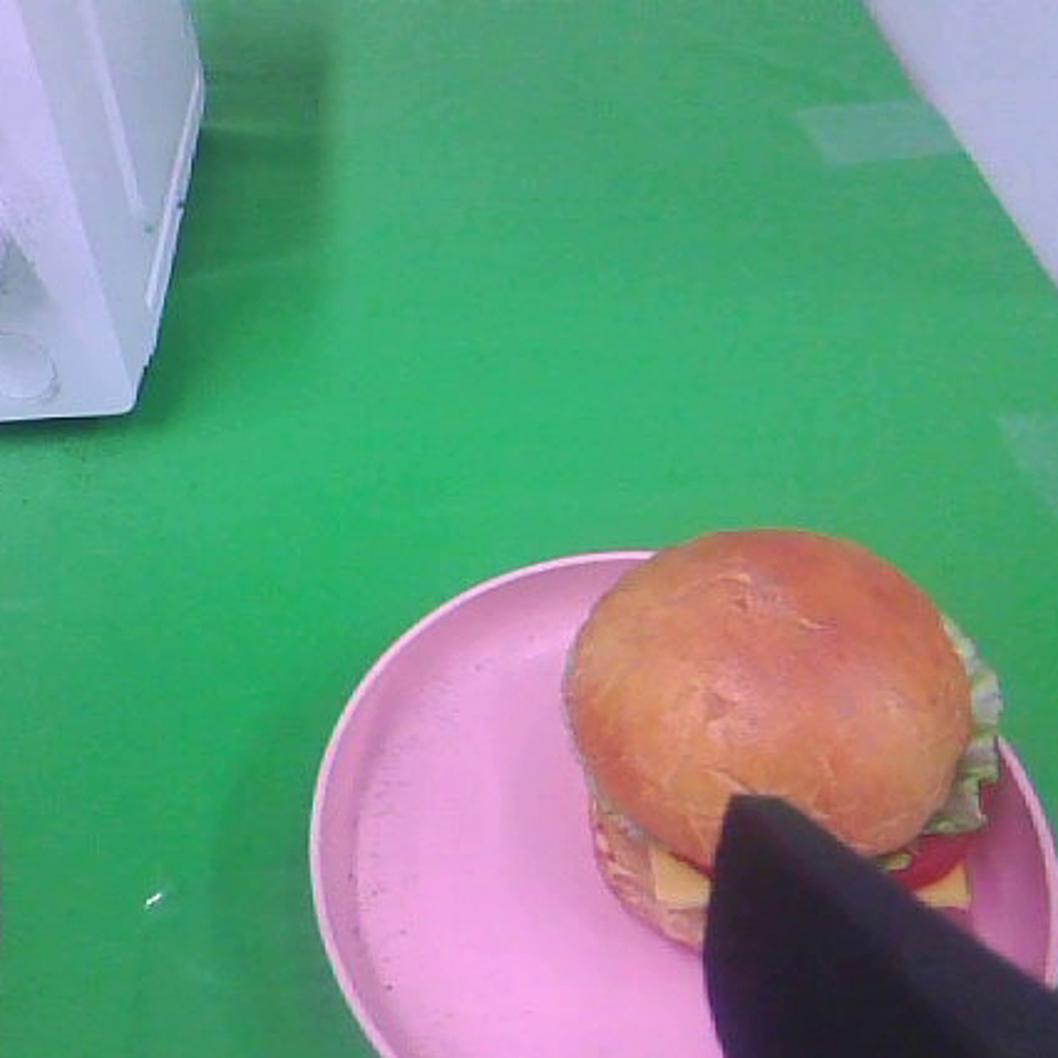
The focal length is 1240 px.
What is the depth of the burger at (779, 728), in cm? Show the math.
True size: about 10.2 cm
Opposite edges: (581, 758), (999, 696)
Apparent size = sqrt((999 - 581)^2 + (758 - 696)^2) = 423 px
Distance from the camera = focal length * true size / apparent size = 1240 * 10.2 / 423 = 29.9 cm
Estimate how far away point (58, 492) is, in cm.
52.4
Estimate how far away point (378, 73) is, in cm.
73.1
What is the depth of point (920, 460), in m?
0.475
